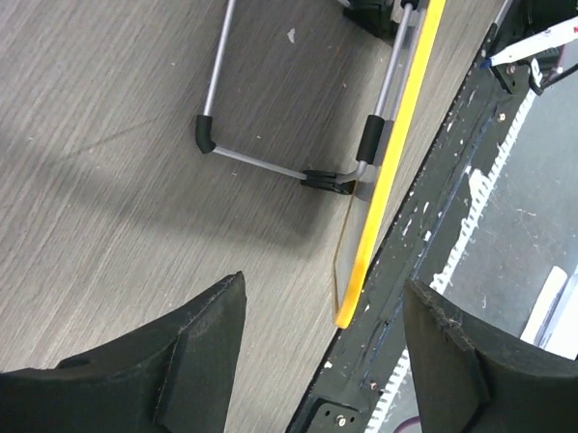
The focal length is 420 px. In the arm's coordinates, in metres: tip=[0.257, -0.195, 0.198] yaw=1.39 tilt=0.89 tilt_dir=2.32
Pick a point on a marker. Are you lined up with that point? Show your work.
Marker: pixel (518, 50)
Spot straight below the gripper: (171, 218)
Gap right in the picture ≈ 0.127 m
Gap up in the picture ≈ 0.096 m
Picture right, in the arm's axes = (cos(yaw), sin(yaw)) = (cos(1.39), sin(1.39)) = (0.180, 0.984)
Picture up, in the arm's axes = (-sin(yaw), cos(yaw)) = (-0.984, 0.180)
Move = gap right × picture right + gap up × picture up = 0.127 × (0.180, 0.984) + 0.096 × (-0.984, 0.180) = (-0.072, 0.142) m
Target = tip + move = (0.257, -0.195) + (-0.072, 0.142) = (0.185, -0.053) m
Distance to move = √((-0.072)² + 0.142²) = 0.159 m
Lined up (within 0.02 m)? 0.159 ≥ 0.02, so no
